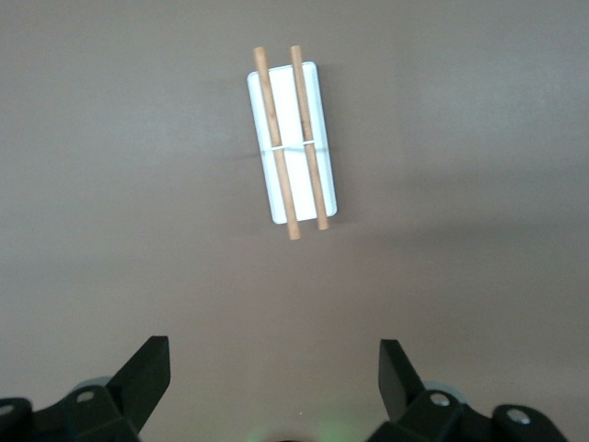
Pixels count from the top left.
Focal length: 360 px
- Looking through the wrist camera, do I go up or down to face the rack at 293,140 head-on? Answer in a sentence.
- In the camera picture, the jaws need to travel toward the rack at 293,140 by going up.
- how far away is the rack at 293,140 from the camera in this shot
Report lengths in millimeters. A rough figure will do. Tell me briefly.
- The rack at 293,140 sits 563 mm from the camera.
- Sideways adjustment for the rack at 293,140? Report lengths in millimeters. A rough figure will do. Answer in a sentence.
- I need to move sideways to line up with the rack at 293,140, and the move is 3 mm right.
